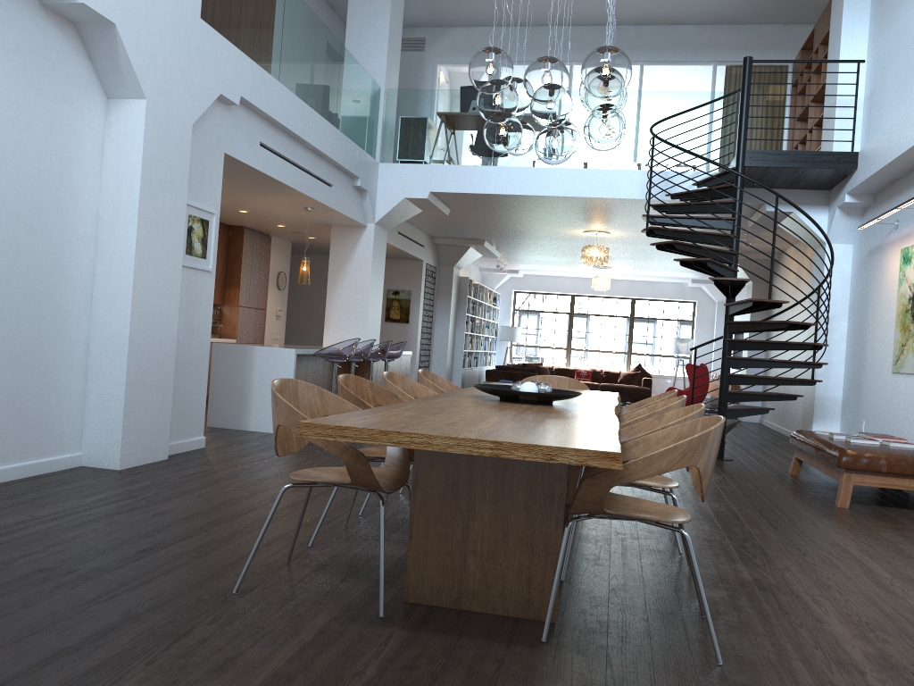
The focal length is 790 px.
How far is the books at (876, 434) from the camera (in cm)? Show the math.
Edges: (859, 433), (898, 438)
Actual size ≈ 36.3 cm
Apparent size = √((898 - 859)² + (438 - 433)²) = 39 px
Distance from the camera = focal length × actual size / apparent size = 790 × 36.3 / 39 = 735.3 cm
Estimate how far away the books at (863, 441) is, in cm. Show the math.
Edges: (846, 439), (880, 443)
Actual size ≈ 29.1 cm
Apparent size = √((880 - 846)² + (443 - 439)²) = 34 px
Distance from the camera = focal length × actual size / apparent size = 790 × 29.1 / 34 = 676.1 cm
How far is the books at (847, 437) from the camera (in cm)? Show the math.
Edges: (830, 436), (865, 437)
Actual size ≈ 31.0 cm
Apparent size = √((865 - 830)² + (437 - 436)²) = 35 px
Distance from the camera = focal length × actual size / apparent size = 790 × 31.0 / 35 = 699.7 cm
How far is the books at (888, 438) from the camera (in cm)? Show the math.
Edges: (863, 436), (908, 440)
Actual size ≈ 39.2 cm
Apparent size = √((908 - 863)² + (440 - 436)²) = 45 px
Distance from the camera = focal length × actual size / apparent size = 790 × 39.2 / 45 = 688.2 cm
